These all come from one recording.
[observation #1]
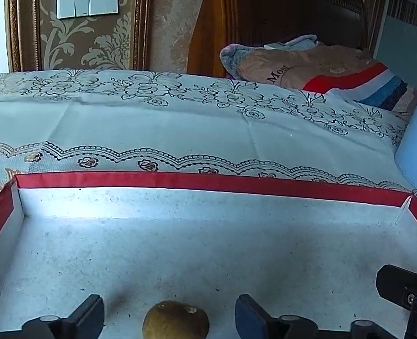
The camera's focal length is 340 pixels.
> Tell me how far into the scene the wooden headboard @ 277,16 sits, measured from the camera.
1.279 m.
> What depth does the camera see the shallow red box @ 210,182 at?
0.222 m.
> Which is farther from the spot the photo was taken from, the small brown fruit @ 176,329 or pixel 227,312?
Pixel 227,312.
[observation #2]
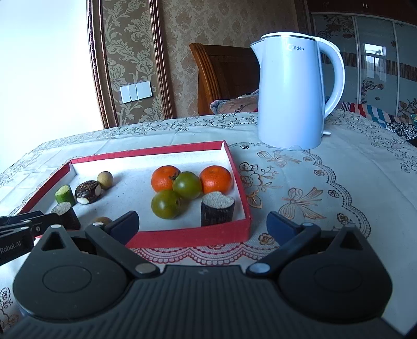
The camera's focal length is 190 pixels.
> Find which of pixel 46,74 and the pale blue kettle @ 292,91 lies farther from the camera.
Pixel 46,74.
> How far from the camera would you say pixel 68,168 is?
0.323 m.
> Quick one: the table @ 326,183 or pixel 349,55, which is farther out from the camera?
Pixel 349,55.
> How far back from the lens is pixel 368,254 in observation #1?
0.229 m.
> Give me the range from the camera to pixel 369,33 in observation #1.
2.553 m.
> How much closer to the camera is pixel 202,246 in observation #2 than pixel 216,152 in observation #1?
0.143 m.
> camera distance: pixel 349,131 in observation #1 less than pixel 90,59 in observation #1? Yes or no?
Yes.
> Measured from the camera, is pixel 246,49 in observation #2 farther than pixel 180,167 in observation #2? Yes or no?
Yes.
